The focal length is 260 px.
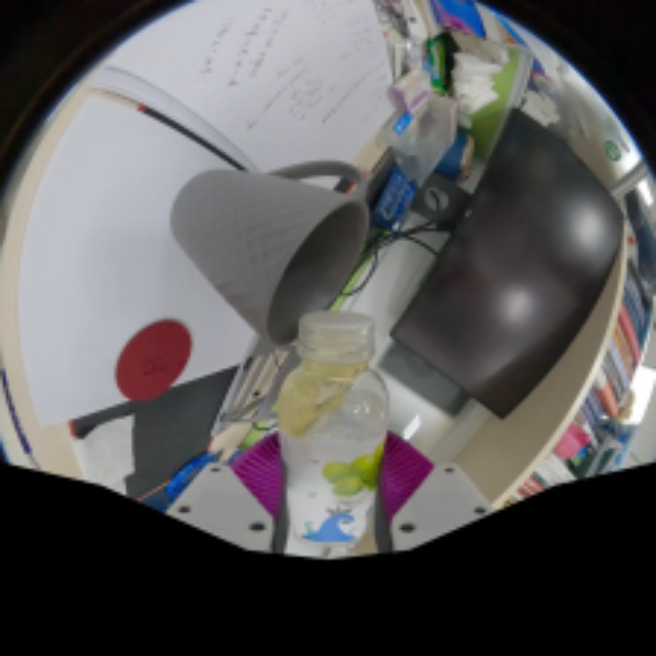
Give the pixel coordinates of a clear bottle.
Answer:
(332,411)

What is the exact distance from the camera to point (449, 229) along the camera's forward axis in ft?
1.410

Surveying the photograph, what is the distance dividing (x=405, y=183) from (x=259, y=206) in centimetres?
38.6

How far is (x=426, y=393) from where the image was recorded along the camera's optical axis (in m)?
0.535

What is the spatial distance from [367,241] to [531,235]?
1.081ft

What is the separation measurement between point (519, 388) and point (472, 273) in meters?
0.248

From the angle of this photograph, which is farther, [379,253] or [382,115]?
[379,253]

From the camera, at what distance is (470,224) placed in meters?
0.356

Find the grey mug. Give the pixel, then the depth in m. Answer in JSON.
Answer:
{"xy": [273, 247], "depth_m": 0.086}

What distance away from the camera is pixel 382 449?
10.6cm

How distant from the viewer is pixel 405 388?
54.7 centimetres

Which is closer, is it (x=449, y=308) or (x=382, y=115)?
(x=382, y=115)

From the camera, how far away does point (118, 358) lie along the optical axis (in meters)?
0.140

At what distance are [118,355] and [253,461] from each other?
0.134 metres

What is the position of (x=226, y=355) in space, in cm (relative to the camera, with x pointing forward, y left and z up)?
(29.5, 12.6, -3.6)

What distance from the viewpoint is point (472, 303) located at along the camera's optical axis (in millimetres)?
396

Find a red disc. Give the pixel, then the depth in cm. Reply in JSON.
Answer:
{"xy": [150, 358], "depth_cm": 17.4}

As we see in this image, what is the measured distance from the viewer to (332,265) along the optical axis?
6.32 inches

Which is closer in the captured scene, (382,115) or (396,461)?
(396,461)

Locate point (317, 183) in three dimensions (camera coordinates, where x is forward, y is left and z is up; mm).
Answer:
(243, 13, 153)

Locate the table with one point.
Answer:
(133, 162)
